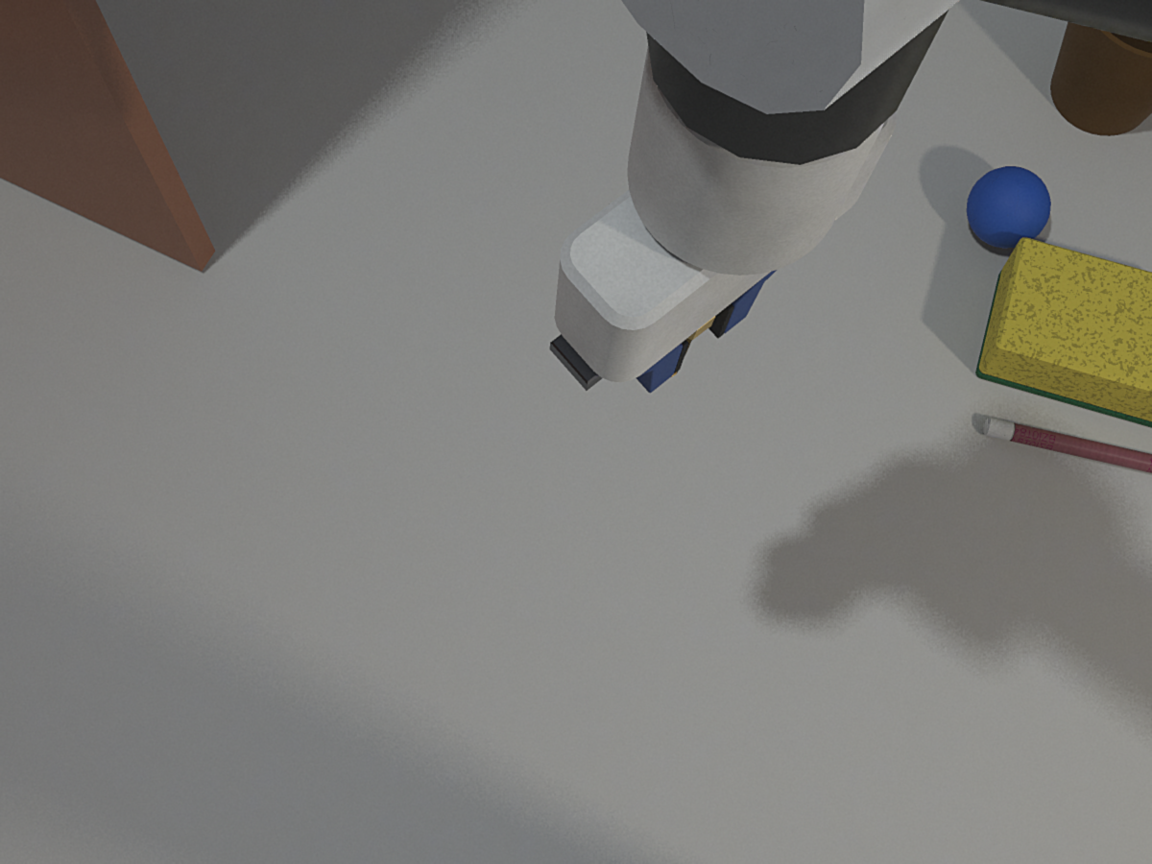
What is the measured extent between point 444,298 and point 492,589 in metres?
0.161

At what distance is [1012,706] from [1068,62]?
0.343m

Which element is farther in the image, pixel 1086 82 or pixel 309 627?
pixel 1086 82

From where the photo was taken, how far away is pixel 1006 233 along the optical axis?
73.8 cm

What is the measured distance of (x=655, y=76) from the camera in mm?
269

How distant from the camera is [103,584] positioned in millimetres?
696

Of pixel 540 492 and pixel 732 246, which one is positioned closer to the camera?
pixel 732 246

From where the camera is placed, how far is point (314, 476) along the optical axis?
28.24 inches

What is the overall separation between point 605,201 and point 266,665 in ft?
0.997

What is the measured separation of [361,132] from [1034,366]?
38.1 cm

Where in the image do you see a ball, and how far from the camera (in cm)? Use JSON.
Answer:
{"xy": [1008, 206], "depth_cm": 73.1}

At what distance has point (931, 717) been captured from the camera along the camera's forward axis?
2.218ft

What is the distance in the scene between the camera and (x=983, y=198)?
0.739 meters

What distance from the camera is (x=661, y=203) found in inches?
11.97

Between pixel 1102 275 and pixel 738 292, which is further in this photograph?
pixel 1102 275

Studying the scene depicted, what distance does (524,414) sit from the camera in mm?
730

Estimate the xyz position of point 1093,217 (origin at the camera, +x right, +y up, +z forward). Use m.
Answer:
(0.282, 0.117, 0.774)

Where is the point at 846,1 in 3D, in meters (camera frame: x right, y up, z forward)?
(0.035, 0.056, 0.184)
